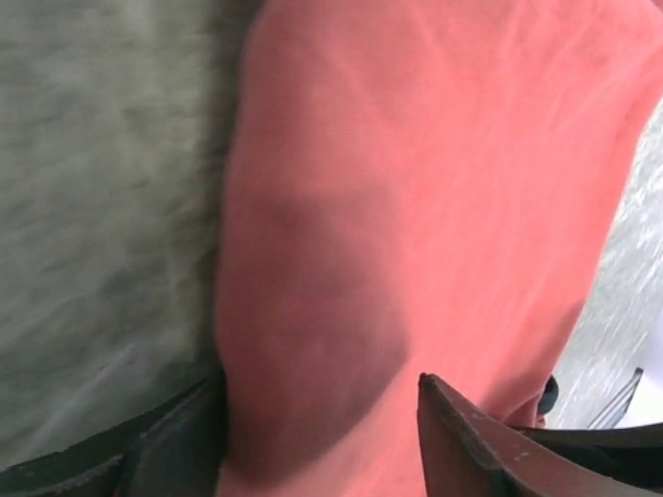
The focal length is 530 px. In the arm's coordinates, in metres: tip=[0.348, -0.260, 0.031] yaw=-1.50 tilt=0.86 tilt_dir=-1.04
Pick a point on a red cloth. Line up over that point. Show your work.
Red cloth: at (433, 148)
Spot straight below the gripper: (320, 382)
Error right in the picture ≈ 0.039 m
Error up in the picture ≈ 0.059 m
Picture right, in the arm's axes = (cos(yaw), sin(yaw)) = (cos(-1.50), sin(-1.50)) = (0.071, -0.997)
Picture up, in the arm's axes = (-sin(yaw), cos(yaw)) = (0.997, 0.071)
Move = error right · picture right + error up · picture up = 0.039 · (0.071, -0.997) + 0.059 · (0.997, 0.071) = (0.062, -0.035) m
Goal = tip + move = (0.348, -0.260) + (0.062, -0.035) = (0.410, -0.295) m
Distance to move = √(0.062² + (-0.035)²) = 0.071 m
Lined up before the move (within 0.02 m)? 0.071 ≥ 0.02, so no
